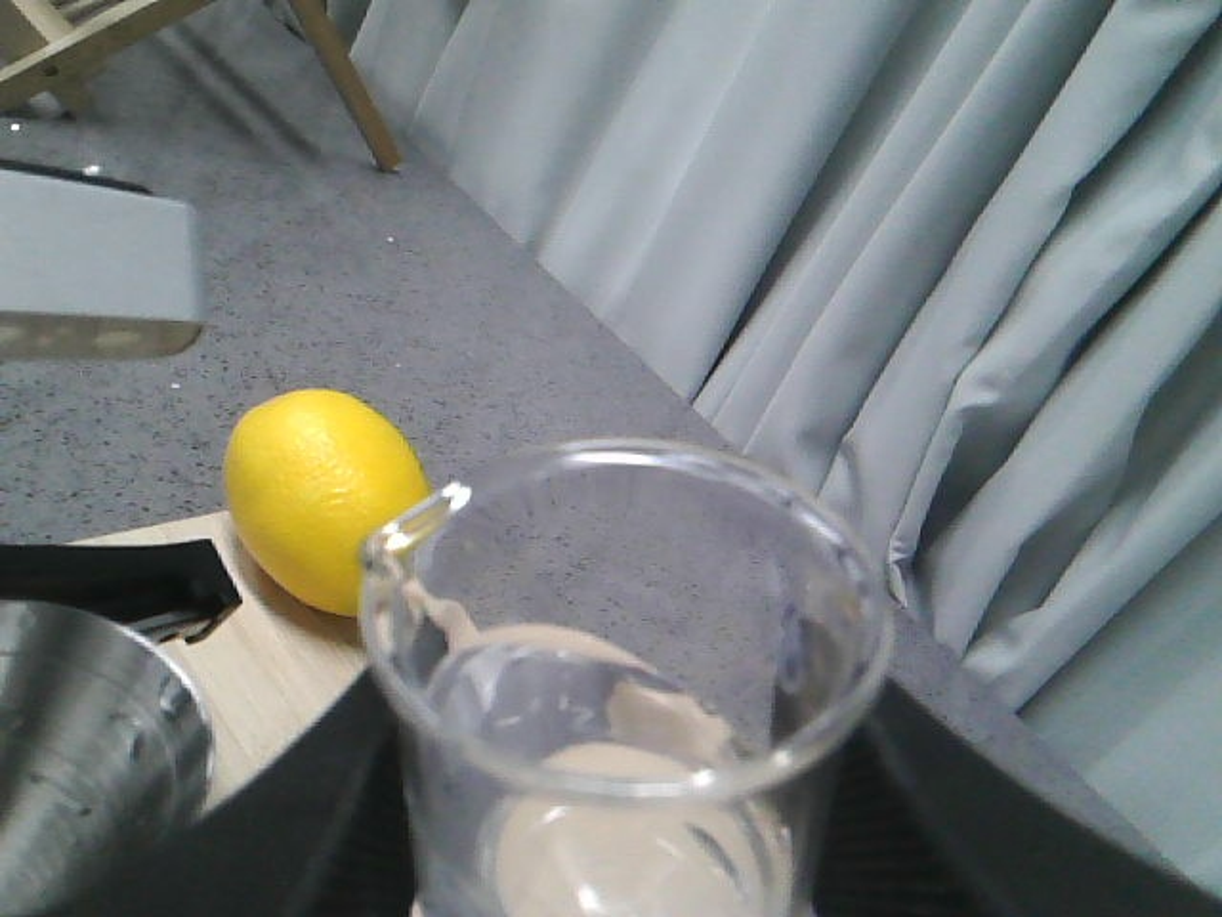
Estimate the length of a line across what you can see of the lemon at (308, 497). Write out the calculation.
True size ≈ 6.7 cm
Edges: (264, 571), (367, 403)
Size in pixels = √((367 - 264)² + (571 - 403)²) = 197 px
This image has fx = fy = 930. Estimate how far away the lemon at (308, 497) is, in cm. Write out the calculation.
Distance from the camera = focal length · true size / size in pixels = 930 · 6.7 / 197 = 31.6 cm
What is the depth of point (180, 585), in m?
0.21
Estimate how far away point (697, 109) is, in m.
0.68
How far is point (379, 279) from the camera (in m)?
0.60
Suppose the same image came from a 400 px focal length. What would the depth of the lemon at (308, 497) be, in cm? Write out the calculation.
Distance from the camera = focal length · true size / size in pixels = 400 · 6.7 / 197 = 13.6 cm
